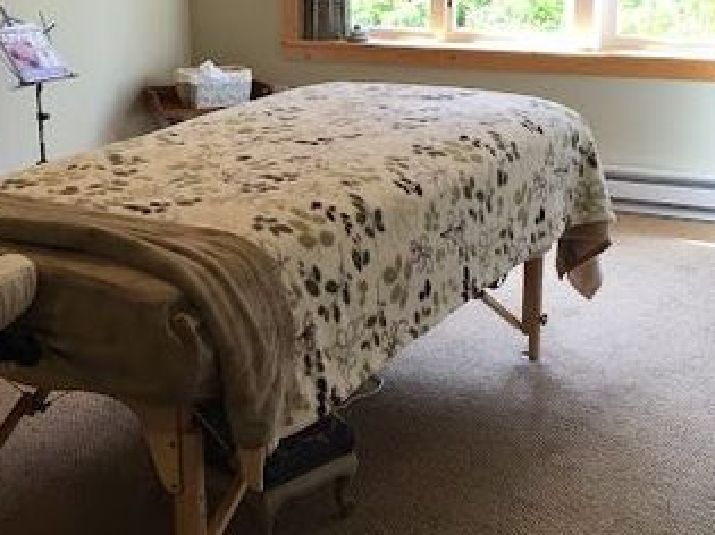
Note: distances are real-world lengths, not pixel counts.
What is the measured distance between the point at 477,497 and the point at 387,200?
0.73 meters

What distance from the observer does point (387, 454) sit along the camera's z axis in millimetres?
2899

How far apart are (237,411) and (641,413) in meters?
1.48

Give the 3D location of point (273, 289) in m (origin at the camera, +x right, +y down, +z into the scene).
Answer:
(-0.14, 0.04, 2.06)

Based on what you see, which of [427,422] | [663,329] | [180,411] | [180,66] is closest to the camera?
[180,411]

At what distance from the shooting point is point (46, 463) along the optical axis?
282 centimetres

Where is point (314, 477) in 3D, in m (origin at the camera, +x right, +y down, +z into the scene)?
(-0.09, 0.43, 2.51)

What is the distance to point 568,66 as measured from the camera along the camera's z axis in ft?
16.1

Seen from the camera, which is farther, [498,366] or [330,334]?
[498,366]

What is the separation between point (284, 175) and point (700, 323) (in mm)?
1779

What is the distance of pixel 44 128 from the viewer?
15.9 ft

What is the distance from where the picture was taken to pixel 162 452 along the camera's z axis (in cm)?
200

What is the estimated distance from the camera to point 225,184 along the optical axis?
2381mm

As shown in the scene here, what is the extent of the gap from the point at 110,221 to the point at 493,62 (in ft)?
10.5

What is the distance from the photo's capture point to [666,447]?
2951 millimetres

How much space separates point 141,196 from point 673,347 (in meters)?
1.85

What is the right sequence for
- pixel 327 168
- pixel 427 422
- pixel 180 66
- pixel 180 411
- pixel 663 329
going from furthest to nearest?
pixel 180 66 → pixel 663 329 → pixel 427 422 → pixel 327 168 → pixel 180 411

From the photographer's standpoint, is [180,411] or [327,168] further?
[327,168]

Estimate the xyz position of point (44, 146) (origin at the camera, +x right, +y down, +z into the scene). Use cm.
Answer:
(-127, -49, 476)

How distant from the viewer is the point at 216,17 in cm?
561

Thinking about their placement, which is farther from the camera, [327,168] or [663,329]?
[663,329]

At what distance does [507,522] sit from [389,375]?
0.82 meters

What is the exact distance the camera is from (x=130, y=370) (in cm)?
194
